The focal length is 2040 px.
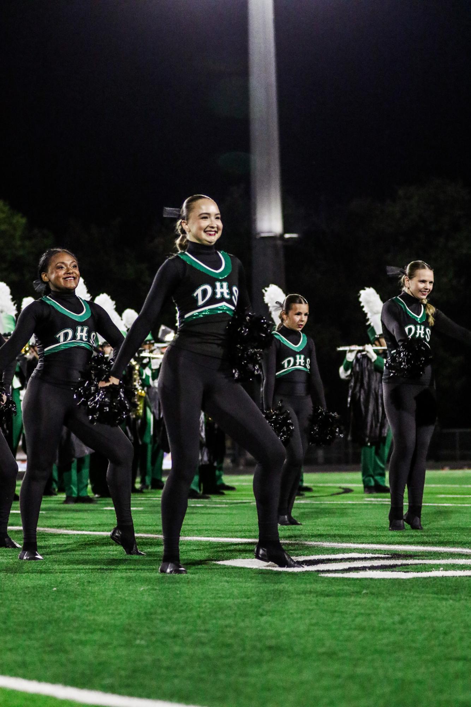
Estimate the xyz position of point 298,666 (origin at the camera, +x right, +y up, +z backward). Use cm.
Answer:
(21, -102, -667)

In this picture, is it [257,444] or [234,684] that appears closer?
[234,684]

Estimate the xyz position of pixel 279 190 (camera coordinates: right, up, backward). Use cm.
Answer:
(69, 252, -3158)

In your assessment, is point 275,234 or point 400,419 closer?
point 400,419

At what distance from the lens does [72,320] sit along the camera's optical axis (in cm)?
1319

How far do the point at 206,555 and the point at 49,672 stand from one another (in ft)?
20.8

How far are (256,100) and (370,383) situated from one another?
5055mm

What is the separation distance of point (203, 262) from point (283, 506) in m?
6.53

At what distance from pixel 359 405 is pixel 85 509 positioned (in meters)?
7.26

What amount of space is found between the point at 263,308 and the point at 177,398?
2012 centimetres

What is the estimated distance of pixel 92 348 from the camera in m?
13.4

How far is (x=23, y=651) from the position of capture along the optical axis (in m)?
7.28

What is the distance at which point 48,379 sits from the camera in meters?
13.0

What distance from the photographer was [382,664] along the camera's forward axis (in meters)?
6.70

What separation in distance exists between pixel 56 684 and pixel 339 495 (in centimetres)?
2054

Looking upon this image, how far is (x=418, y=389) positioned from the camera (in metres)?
15.9

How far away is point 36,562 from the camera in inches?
498

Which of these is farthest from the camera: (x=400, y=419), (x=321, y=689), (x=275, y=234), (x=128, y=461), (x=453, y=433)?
(x=453, y=433)

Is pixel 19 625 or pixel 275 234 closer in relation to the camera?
pixel 19 625

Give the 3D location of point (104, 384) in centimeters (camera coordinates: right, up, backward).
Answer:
(-76, -18, -1183)

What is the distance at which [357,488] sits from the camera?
102 ft

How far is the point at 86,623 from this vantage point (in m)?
8.27

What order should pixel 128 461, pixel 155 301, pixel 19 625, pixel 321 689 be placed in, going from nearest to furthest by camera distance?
pixel 321 689, pixel 19 625, pixel 155 301, pixel 128 461
